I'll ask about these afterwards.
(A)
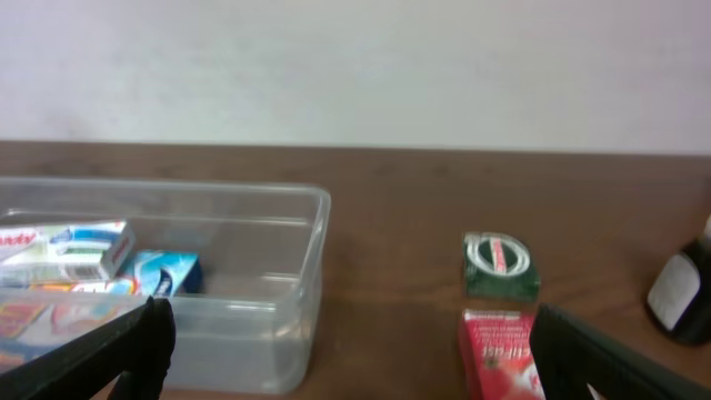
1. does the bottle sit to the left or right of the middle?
right
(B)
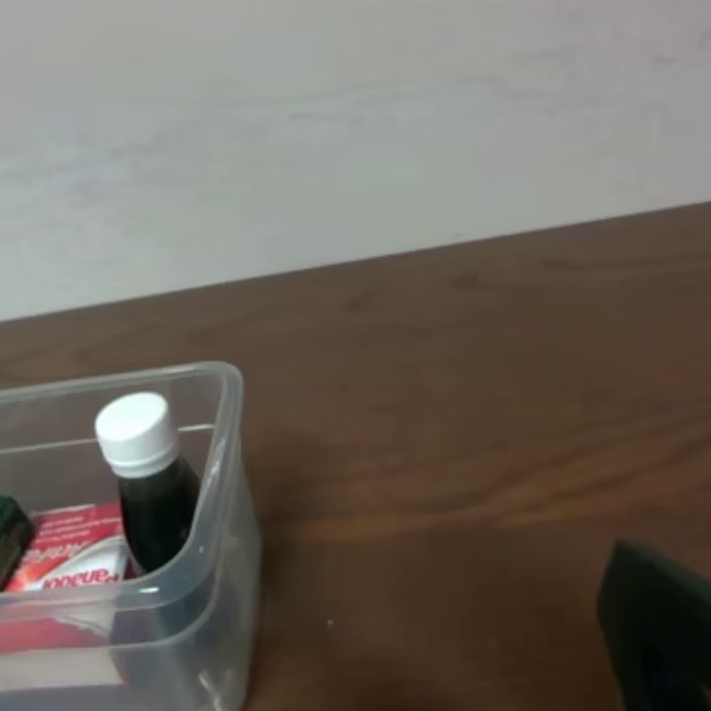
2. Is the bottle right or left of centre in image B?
left
